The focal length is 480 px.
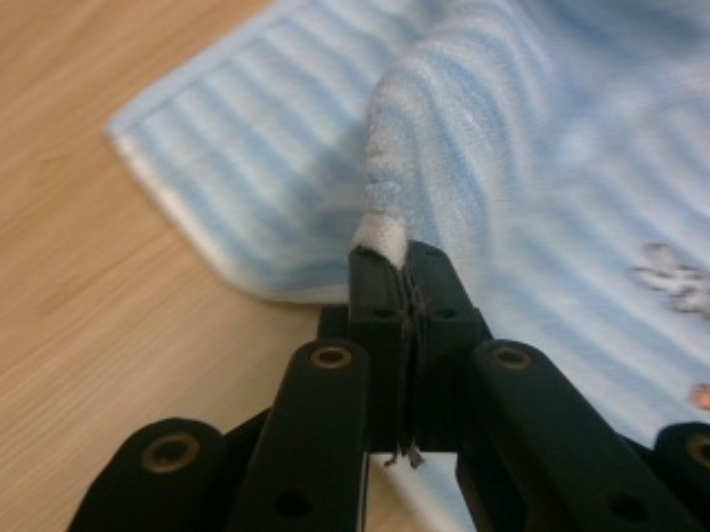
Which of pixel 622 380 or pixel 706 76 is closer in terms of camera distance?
pixel 622 380

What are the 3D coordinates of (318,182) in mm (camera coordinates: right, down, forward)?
(-16, -37, 215)

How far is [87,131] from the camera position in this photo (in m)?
0.229

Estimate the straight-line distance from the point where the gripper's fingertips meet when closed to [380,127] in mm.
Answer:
72

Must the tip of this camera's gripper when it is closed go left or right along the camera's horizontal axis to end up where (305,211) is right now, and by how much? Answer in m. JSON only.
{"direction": "left", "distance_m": 0.030}

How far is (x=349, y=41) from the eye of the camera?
24.0cm

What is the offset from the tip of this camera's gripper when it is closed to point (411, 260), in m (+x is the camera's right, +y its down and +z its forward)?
(0.005, -0.009, 0.002)

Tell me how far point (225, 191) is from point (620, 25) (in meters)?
0.197

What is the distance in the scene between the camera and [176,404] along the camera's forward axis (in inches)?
7.35

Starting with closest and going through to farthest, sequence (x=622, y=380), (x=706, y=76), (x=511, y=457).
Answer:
(x=511, y=457) < (x=622, y=380) < (x=706, y=76)

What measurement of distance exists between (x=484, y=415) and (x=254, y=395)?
13.4 cm

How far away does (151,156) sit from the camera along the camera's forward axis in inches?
8.79

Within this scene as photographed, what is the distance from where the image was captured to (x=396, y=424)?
0.086 metres

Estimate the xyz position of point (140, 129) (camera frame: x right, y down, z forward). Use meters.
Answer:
(-0.102, -0.065, 0.228)

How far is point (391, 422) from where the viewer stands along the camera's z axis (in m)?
0.085

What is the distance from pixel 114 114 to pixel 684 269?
0.264m

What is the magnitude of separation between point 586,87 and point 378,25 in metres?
0.105

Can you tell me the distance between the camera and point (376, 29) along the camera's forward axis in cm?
24.2

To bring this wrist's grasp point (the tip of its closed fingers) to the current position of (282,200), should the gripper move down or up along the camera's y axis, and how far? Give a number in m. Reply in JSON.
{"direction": "up", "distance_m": 0.036}

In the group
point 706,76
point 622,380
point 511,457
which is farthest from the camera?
point 706,76

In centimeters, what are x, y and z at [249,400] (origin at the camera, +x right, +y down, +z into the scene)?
(-4.1, 5.2, 18.6)

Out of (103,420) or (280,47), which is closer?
(103,420)

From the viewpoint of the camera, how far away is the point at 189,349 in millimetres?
194

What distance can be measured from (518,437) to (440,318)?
0.095ft

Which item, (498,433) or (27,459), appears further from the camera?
(27,459)

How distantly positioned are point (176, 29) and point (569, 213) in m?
0.214

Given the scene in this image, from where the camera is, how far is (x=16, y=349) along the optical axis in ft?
0.645
